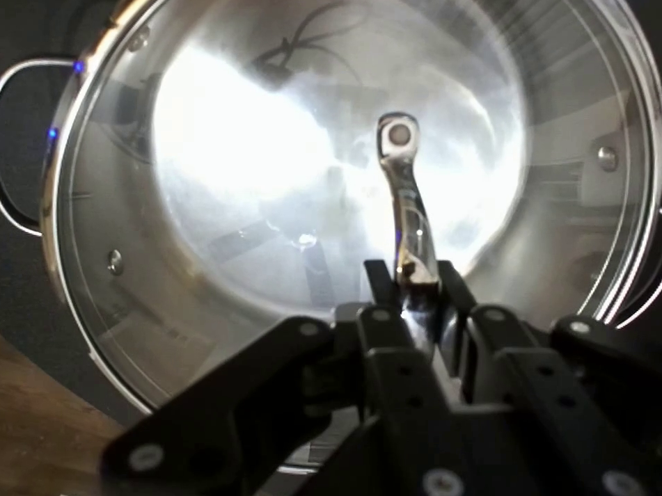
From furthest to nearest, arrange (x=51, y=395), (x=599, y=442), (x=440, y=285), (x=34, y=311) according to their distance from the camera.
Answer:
(x=51, y=395) > (x=34, y=311) > (x=440, y=285) > (x=599, y=442)

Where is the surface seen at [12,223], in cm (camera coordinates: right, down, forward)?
(-19.9, -1.5, 31.5)

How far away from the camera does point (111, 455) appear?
82 mm

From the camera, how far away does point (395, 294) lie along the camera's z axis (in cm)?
14.5

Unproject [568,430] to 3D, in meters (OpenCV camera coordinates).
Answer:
(0.037, 0.029, 0.081)

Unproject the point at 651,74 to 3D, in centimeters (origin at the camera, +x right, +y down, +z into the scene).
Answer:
(11.7, -6.3, 19.0)

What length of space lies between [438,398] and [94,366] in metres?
0.34

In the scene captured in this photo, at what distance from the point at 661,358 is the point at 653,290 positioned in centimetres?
32.4

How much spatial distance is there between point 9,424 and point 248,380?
162.0 centimetres

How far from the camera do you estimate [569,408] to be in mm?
88

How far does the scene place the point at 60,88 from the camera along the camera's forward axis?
0.28 m

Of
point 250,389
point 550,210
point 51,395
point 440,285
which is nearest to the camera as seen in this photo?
point 250,389

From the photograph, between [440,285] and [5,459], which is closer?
[440,285]

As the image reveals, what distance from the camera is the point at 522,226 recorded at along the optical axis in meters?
0.24

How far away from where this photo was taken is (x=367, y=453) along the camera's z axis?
8.6 cm

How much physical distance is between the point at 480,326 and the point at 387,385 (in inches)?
1.59

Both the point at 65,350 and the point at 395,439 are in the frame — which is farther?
the point at 65,350

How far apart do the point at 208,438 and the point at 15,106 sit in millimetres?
277

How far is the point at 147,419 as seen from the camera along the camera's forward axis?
9.1 centimetres

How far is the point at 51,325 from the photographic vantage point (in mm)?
352

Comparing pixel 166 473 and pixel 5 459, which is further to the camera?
pixel 5 459

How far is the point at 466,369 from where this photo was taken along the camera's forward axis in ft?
0.44
